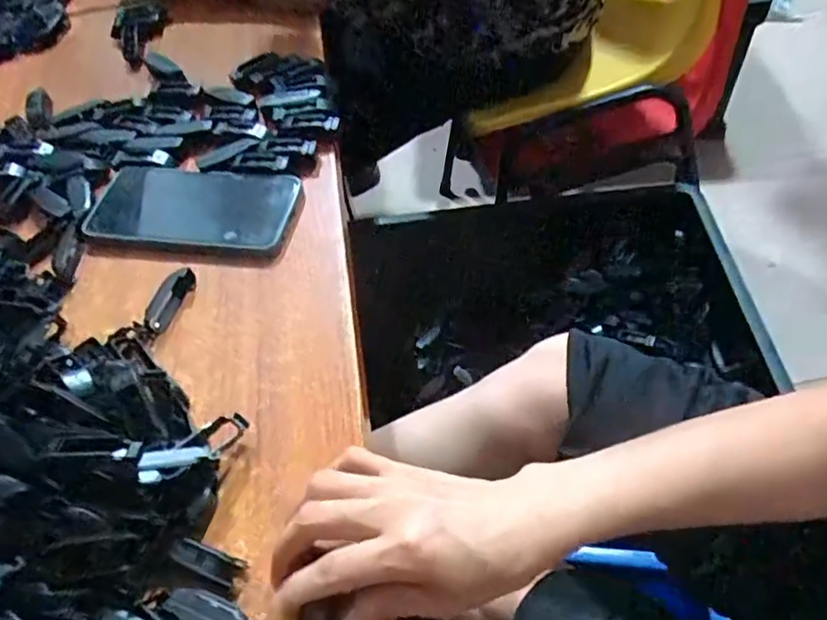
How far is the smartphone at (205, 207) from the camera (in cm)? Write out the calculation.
Edges: (94, 205), (296, 218)
True span across the line of sight: about 16.1 cm
Span in the image = sqrt((296 - 94)^2 + (218 - 205)^2) = 202 px
Focal length: about 600 px
Distance = focal length * true span / span in the image = 600 * 16.1 / 202 = 47.8 cm
